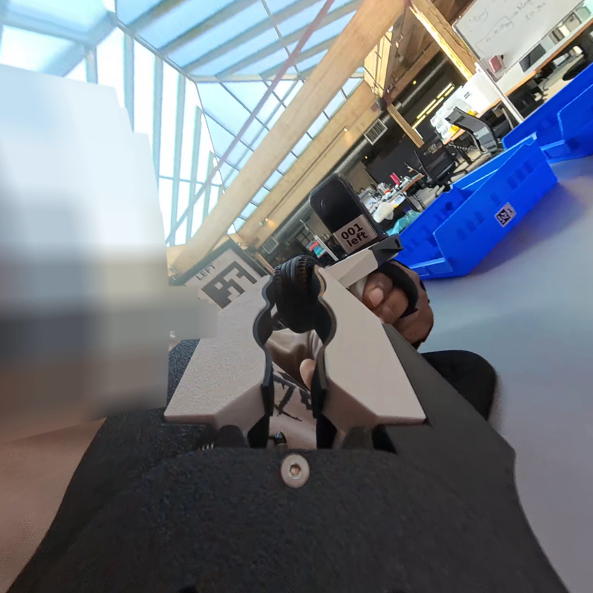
Q1. Camera-to-spot at pixel column 551, row 358 range?
A. 0.23 m
B. 0.33 m
A1. A. 0.23 m

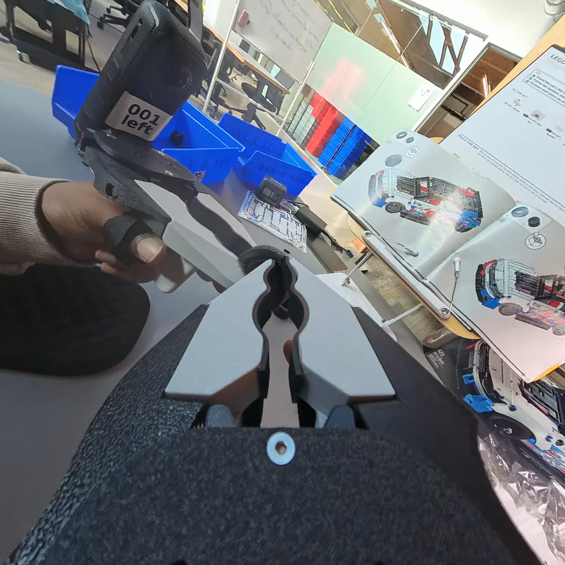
Q2. Camera-to-spot at pixel column 285, row 211 range?
A. 0.73 m
B. 0.43 m
C. 1.23 m
A2. A. 0.73 m

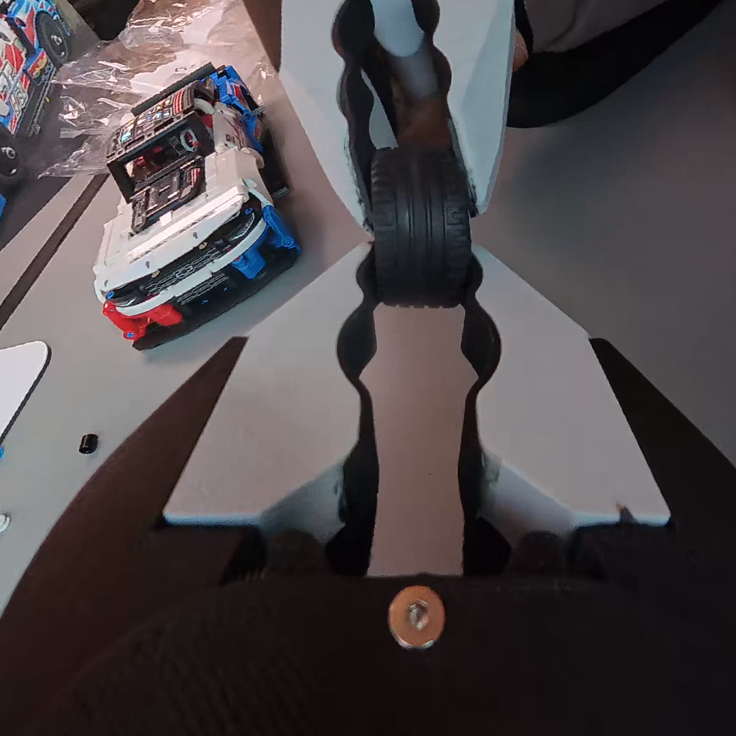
Q3. Camera-to-spot at pixel column 489, row 617 range?
A. 0.04 m
B. 0.05 m
A3. B. 0.05 m

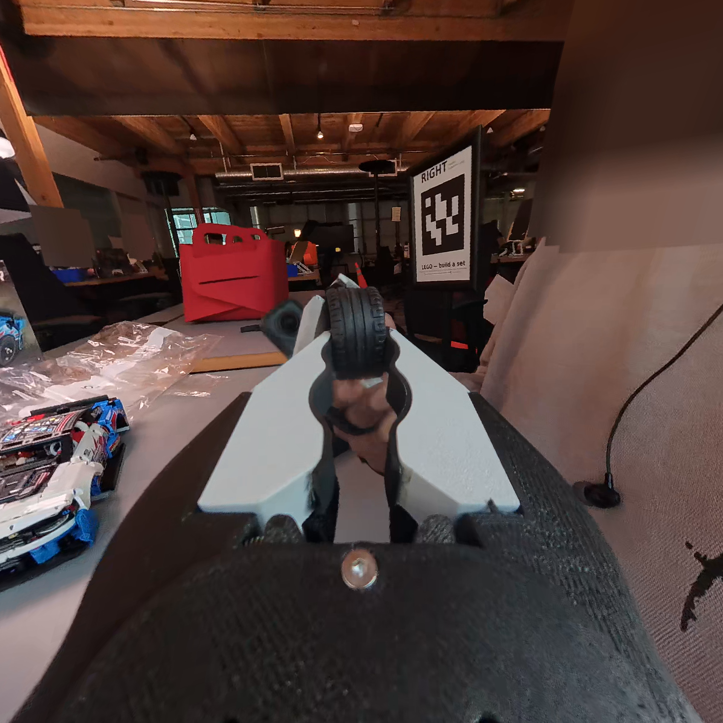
Q4. Camera-to-spot at pixel column 586, row 453 range?
A. 0.10 m
B. 0.05 m
C. 0.03 m
D. 0.19 m
A4. D. 0.19 m

